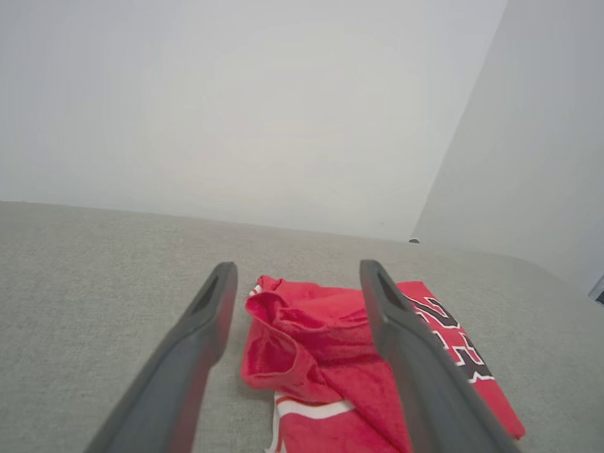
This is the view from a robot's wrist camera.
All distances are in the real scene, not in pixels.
As the crow flies, pixel (445, 293) to pixel (57, 371) is 15.6 inches.
The direct distance between pixel (154, 116) and pixel (60, 88) works out to 6.1 inches.
In the real scene, pixel (21, 273) and pixel (396, 304) are separated by 14.0 inches, point to point.
The camera's distance to pixel (21, 273) is greater than its distance to pixel (396, 304) by 8.0 inches.
The distance between the lens and pixel (445, 293) is 15.4 inches.
